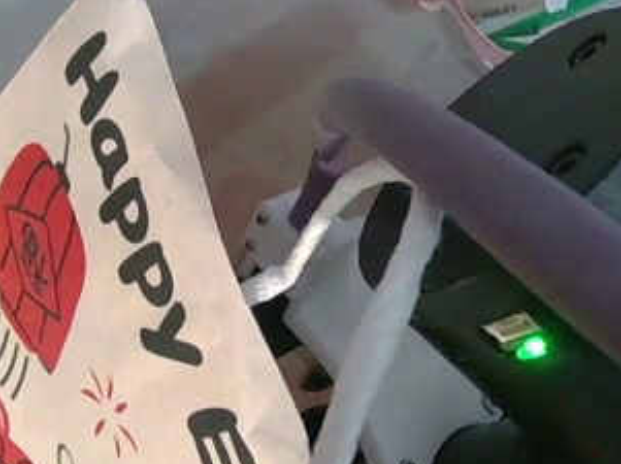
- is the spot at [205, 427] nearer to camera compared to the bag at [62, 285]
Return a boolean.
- True
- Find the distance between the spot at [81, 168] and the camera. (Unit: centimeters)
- 17.8 centimeters
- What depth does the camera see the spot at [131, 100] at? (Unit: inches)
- 6.4 inches
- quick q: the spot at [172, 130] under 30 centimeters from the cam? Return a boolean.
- True
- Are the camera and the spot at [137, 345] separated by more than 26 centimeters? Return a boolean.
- False
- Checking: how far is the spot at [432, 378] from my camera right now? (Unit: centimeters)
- 20.7 centimeters
